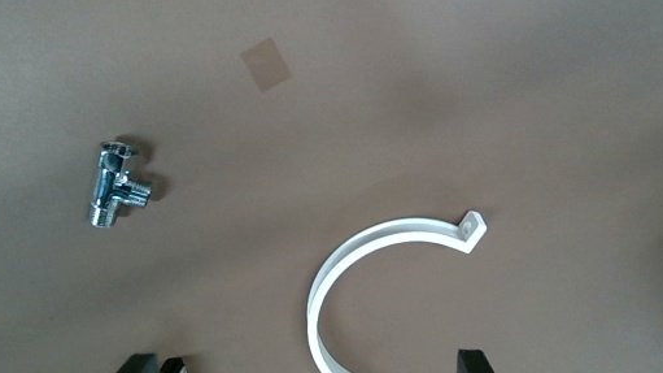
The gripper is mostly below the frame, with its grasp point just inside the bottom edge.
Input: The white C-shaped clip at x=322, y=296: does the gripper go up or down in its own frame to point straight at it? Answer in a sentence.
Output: It's down in the gripper's frame.
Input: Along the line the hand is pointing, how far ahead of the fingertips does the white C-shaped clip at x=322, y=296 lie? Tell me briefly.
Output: Roughly 21.1 cm ahead of the tips.
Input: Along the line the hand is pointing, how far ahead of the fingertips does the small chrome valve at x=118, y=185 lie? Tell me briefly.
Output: Roughly 18.0 cm ahead of the tips.
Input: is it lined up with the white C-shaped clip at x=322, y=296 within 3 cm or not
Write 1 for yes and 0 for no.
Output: 0
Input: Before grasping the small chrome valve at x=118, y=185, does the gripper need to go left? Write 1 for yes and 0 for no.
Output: 1
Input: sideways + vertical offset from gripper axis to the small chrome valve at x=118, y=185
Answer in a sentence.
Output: You'd move 14.2 cm left and 3.7 cm up.
